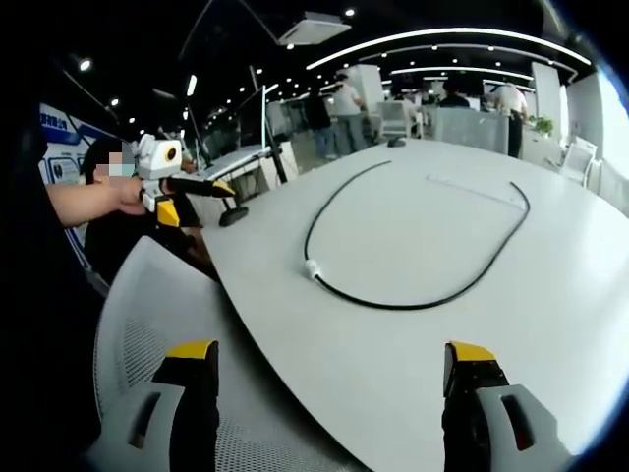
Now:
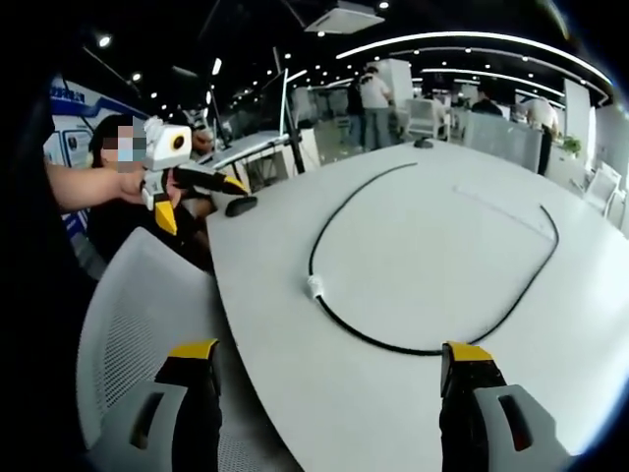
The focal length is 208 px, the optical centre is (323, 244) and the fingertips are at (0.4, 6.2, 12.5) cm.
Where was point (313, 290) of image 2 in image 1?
[311, 272]
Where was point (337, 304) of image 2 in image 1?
[333, 280]
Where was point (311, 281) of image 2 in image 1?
[308, 265]
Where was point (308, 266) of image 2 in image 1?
[303, 254]
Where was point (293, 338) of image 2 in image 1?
[299, 312]
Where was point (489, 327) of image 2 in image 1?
[466, 285]
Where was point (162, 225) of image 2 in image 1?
[165, 221]
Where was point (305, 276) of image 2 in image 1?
[302, 262]
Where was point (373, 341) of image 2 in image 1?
[369, 304]
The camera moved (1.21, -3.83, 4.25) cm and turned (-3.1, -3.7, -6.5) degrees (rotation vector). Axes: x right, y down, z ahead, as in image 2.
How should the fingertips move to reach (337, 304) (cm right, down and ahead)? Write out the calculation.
Match in image 1: (333, 280)
Lens distortion: small
With the camera's turn undone = (333, 280) rotated by (3.1, 3.7, 6.5) degrees = (343, 270)
Parallax in y = 270 - 304 = -34 px
Pixels from centre = 270 - 244 = 26 px
Depth = (focal length × move down - pixels from centre × move ahead) / parallax = (208 × (-3.83) - 26 × 4.25) / (-34) = (-796.64 - 110.5) / (-34) = -907.14 / (-34) = 26.7 cm
Right of the camera ≈ 1.8 cm
Down from the camera ≈ 8.0 cm
Offset = (right, down, depth) - fingertips = (1.8, 8.0, 26.7) - (0.4, 6.2, 12.5) = (1.4, 1.8, 14.2) cm
If I closed now, would that point be between the fingertips? no
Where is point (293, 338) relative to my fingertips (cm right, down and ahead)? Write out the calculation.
Match in image 1: (299, 312)
Lens distortion: too large to triangulate
Depth by eye ≈ 23.0 cm
Right of the camera ≈ -3.7 cm
Down from the camera ≈ 11.4 cm
Offset = (right, down, depth) - fingertips = (-3.7, 11.4, 23.0) - (0.4, 6.2, 12.5) = (-4.1, 5.2, 10.5) cm
If I closed now, would that point be between the fingertips? no
